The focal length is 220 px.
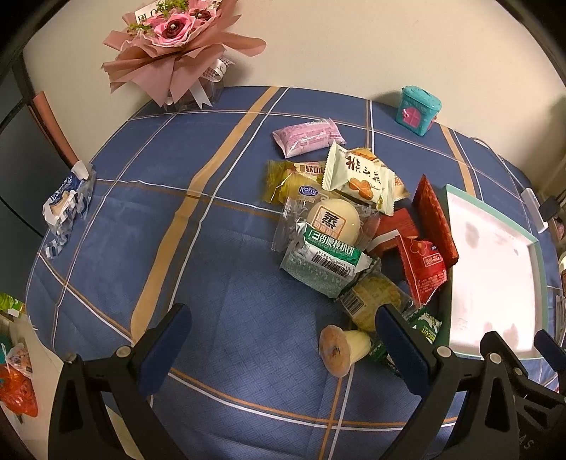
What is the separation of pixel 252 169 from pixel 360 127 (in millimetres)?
225

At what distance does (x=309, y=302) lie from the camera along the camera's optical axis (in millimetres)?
213

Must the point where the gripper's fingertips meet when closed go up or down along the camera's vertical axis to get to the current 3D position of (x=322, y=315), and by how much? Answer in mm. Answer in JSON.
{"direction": "down", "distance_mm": 37}

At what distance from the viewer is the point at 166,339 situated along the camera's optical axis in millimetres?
75

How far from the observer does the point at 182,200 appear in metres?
0.281

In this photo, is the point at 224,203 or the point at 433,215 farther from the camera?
the point at 224,203

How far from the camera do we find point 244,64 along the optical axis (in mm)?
409

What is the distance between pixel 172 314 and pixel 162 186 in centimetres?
27.9

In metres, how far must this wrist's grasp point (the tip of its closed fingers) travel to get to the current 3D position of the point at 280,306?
0.087

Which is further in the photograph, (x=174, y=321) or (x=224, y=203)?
(x=224, y=203)

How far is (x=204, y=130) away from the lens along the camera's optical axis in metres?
0.362

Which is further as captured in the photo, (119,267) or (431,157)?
(431,157)

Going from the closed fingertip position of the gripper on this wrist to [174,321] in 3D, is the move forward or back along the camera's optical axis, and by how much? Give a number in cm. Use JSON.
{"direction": "back", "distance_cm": 4.7}

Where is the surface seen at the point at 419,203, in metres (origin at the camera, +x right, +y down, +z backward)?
(0.183, -0.052, -0.245)

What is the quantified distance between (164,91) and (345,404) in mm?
552

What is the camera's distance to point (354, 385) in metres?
0.171

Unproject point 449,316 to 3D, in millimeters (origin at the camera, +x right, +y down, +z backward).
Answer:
(174, 77, -168)

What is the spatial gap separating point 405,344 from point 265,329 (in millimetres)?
153

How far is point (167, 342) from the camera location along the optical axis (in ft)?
0.247

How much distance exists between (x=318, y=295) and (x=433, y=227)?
15.8cm

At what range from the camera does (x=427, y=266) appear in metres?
0.174

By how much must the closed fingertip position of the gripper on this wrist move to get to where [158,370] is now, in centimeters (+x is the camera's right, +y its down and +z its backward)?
(-4.9, 1.6, 6.6)

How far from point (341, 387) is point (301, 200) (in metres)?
0.189

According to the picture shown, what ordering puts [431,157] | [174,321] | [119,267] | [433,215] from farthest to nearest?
[431,157]
[119,267]
[433,215]
[174,321]

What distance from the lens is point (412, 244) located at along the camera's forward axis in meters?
0.185

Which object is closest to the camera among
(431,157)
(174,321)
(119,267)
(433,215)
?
(174,321)

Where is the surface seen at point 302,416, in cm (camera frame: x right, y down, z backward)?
(2.0, 16.6, -15.9)
